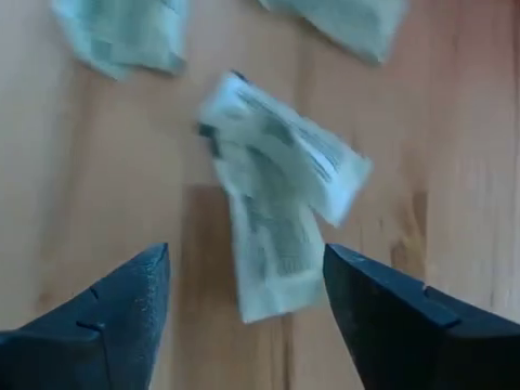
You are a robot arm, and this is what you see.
Looking at the image, does the crumpled green-and-white sachet at pixel (x=283, y=207) sit to the right of the end effector? True or false?
True

Robot, how far forward along the gripper's pointing direction is the crumpled green-and-white sachet at pixel (x=283, y=207) from your fingertips? Tell me briefly.
Something like 0.5 in.

Determine the vertical component, in the gripper camera image, of the crumpled green-and-white sachet at pixel (x=283, y=207)'s offset from the gripper's pointing line. Tell me briefly.
A correction of 0.5 in up.

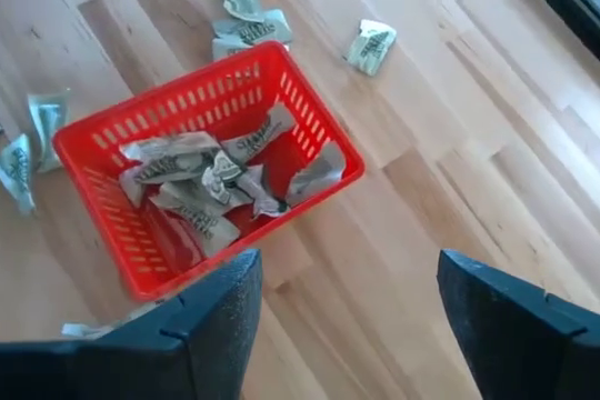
Looking at the image, does the basket at pixel (x=199, y=167) sit to the right of the end effector? True or false?
False

Robot, how far forward along the gripper's pointing direction is the basket at pixel (x=199, y=167) from your fingertips? Tell me briefly.
Something like 5.9 in.

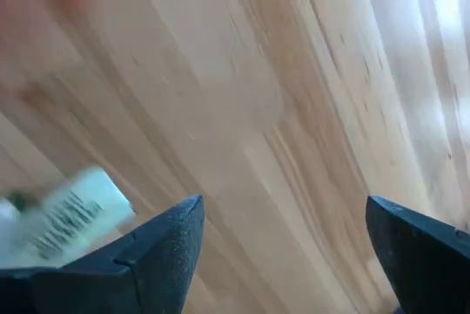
Looking at the image, does the sachet at pixel (x=73, y=215) sit to the right of the end effector? True or false?
False

Robot, how far forward along the gripper's pointing direction is the sachet at pixel (x=73, y=215) from your fingertips? Tell me briefly.
Something like 1.1 in.

